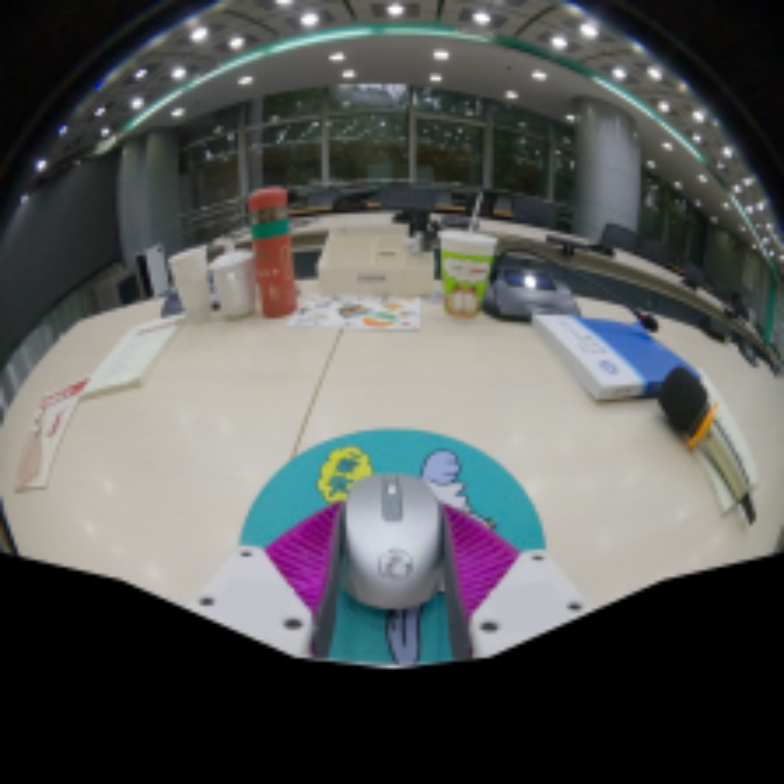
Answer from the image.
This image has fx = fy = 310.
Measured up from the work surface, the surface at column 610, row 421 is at 0.000m.
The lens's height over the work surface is 0.203m.
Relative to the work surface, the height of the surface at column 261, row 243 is 0.131m.
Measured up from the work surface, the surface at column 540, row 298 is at 0.036m.
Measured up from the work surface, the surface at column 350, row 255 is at 0.067m.
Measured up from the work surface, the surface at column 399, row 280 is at 0.029m.
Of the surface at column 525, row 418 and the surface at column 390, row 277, the surface at column 390, row 277 is higher.
